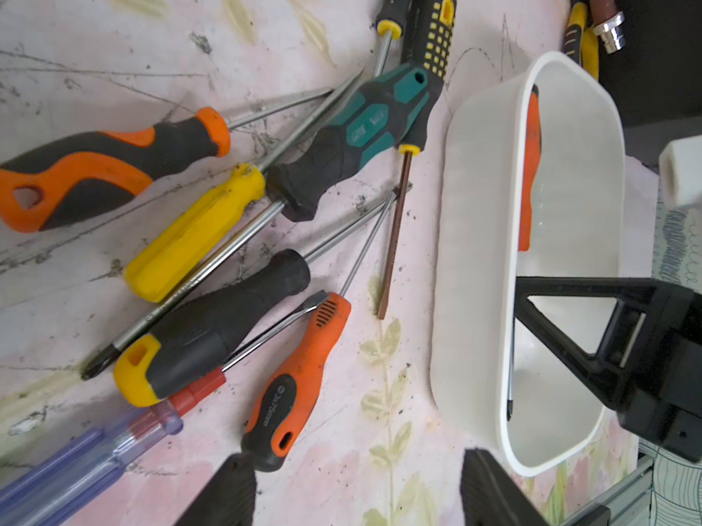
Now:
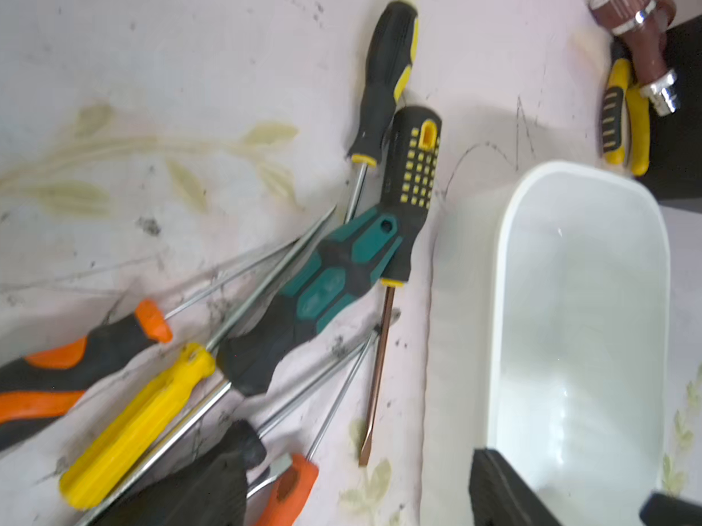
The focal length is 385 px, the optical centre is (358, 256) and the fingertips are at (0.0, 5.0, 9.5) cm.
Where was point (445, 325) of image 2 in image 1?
[457, 199]
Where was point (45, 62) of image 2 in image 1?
out of view
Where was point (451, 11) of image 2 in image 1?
out of view
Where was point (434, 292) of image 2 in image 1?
[445, 174]
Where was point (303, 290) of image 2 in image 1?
[350, 121]
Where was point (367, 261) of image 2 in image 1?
[406, 102]
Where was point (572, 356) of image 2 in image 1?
[544, 250]
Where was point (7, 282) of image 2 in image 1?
[64, 63]
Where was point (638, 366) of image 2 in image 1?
[597, 249]
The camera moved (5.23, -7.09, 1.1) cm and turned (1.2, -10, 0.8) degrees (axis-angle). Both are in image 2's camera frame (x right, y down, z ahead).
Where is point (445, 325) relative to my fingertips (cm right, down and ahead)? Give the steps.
Same point in image 1: (457, 199)
Lens distortion: small
Corrected for the turn = (457, 199) rotated by (-1.2, 10, -0.8) degrees = (532, 202)
Parallax in y = 202 - 325 = -123 px
Pixels from centre = 202 - 256 = -54 px
Depth = (focal length × move down - pixels from centre × move ahead) / parallax = (385 × (-7.09) - (-54) × 1.1) / (-123) = (-2729.65 - (-59.4)) / (-123) = -2670.25 / (-123) = 21.7 cm
Right of the camera ≈ 4.9 cm
Down from the camera ≈ 3.6 cm
From the fingertips = (right, down, depth) - fingertips = (4.9, 3.6, 21.7) - (0.0, 5.0, 9.5) = (4.9, -1.4, 12.2) cm
Would closing now pinch that exact spot? no
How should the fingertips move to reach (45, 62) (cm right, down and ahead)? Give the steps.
Same point in image 1: out of view, so can't triangulate
Depth ≈ 15.0 cm
Right of the camera ≈ -12.2 cm
Down from the camera ≈ -7.1 cm
From the fingertips = (right, down, depth) - fingertips = (-12.2, -7.1, 15.0) - (0.0, 5.0, 9.5) = (-12.2, -12.1, 5.5) cm
Would closing now pinch that exact spot? no
